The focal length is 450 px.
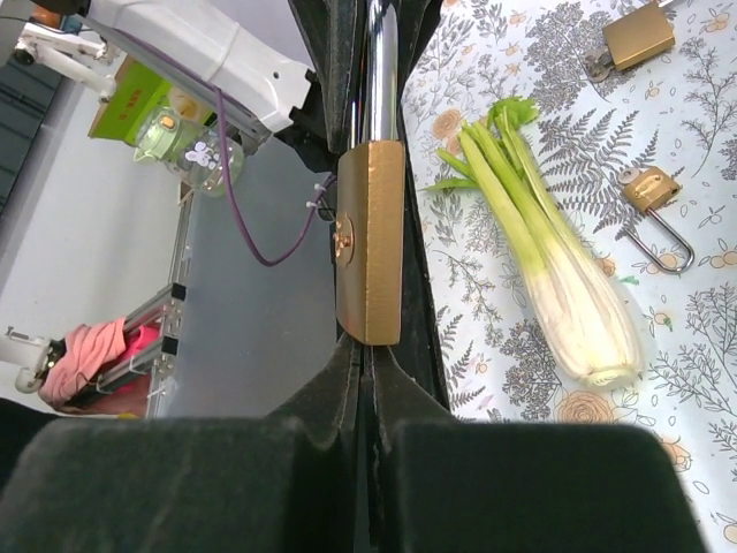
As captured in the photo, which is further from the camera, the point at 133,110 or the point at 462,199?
the point at 133,110

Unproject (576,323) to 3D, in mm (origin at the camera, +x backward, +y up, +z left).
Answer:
(-307, -28, -141)

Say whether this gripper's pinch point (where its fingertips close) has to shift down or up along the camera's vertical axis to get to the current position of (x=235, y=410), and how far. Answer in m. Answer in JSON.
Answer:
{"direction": "down", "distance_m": 0.155}

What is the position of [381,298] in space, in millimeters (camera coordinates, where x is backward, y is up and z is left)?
(-111, -4, -3)

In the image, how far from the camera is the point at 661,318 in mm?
315

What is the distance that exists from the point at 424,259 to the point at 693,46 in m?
0.294

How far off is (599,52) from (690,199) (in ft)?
0.589

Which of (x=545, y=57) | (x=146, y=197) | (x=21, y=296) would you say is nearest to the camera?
(x=545, y=57)

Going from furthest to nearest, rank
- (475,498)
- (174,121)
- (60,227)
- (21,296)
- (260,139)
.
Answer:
(60,227) → (21,296) → (260,139) → (174,121) → (475,498)

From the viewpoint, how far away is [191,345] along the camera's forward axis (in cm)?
75.5

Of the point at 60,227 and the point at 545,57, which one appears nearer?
the point at 545,57

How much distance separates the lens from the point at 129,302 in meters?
2.251

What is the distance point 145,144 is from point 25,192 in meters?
1.777

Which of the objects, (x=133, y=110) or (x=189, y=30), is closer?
(x=189, y=30)

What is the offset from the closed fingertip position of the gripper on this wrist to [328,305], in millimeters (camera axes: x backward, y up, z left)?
(-407, -11, 48)

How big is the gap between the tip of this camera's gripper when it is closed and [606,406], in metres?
0.249

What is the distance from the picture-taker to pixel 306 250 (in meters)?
0.630

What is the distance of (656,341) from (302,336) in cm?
38.4

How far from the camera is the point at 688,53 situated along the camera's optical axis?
1.213 feet

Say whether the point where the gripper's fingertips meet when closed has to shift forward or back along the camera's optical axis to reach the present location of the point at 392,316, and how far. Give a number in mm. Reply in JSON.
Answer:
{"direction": "back", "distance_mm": 38}

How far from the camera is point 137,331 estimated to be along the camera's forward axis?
0.901 meters

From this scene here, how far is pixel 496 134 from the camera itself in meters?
0.474

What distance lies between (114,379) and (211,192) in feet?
1.344

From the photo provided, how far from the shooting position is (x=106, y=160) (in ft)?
7.831

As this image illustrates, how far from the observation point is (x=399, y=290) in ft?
0.365

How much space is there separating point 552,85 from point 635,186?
161 millimetres

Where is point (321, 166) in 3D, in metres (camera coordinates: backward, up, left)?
(-0.535, 0.136, 0.056)
